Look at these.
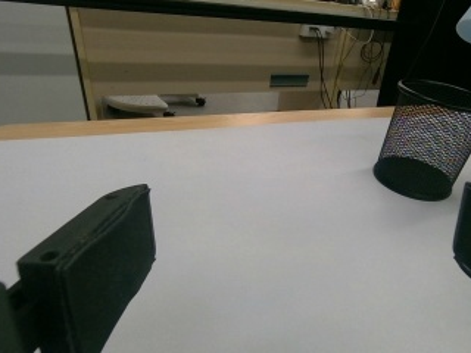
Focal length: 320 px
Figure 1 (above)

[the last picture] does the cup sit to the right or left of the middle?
Right
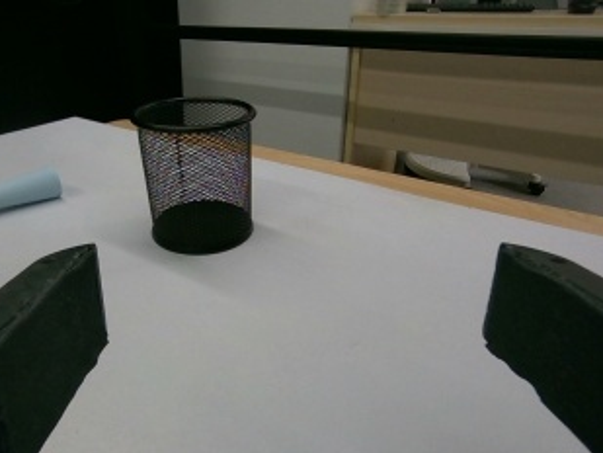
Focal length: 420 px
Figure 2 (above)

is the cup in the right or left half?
Left
